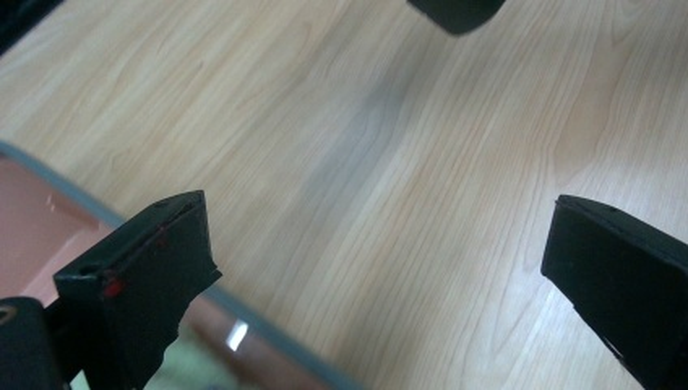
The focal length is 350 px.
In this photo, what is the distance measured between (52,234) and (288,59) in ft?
0.675

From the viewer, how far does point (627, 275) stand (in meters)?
0.066

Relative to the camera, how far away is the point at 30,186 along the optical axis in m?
0.191

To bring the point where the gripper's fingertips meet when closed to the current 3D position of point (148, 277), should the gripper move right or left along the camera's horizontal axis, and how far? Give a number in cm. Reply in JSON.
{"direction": "left", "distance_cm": 4.6}

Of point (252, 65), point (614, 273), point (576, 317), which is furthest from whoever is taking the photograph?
point (252, 65)

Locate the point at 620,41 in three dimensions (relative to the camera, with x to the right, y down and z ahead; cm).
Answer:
(20.2, -11.2, 25.5)

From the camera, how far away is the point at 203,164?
0.253m

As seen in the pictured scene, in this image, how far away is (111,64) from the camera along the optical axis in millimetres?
309

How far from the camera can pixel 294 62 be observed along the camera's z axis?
0.927 ft

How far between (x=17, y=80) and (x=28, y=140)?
77mm

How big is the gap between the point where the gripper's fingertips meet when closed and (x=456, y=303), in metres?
0.112

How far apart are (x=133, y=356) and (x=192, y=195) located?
1.41 inches

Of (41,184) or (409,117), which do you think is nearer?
(41,184)

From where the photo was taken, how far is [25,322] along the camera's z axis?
0.172 feet

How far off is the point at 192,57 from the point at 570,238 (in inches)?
12.30

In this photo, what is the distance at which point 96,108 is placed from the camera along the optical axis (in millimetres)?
290

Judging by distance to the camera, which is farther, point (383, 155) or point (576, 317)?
point (383, 155)

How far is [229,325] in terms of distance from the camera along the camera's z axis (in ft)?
0.661

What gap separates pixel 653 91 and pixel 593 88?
37mm

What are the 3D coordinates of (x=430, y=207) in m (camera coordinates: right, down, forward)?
(0.054, 0.007, 0.221)

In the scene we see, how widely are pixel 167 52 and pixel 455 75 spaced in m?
0.243

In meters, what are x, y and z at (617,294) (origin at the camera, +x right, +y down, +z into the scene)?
(0.053, 0.019, 0.068)

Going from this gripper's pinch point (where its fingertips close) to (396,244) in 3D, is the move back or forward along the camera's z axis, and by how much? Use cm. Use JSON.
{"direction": "forward", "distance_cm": 10.0}

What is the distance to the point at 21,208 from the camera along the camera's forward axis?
0.666 ft

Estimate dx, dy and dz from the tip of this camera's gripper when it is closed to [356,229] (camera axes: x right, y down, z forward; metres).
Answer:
(-0.002, 0.014, 0.107)

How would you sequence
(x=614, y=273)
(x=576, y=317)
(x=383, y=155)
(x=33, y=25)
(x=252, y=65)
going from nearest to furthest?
1. (x=614, y=273)
2. (x=576, y=317)
3. (x=383, y=155)
4. (x=252, y=65)
5. (x=33, y=25)

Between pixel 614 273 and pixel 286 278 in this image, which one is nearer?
pixel 614 273
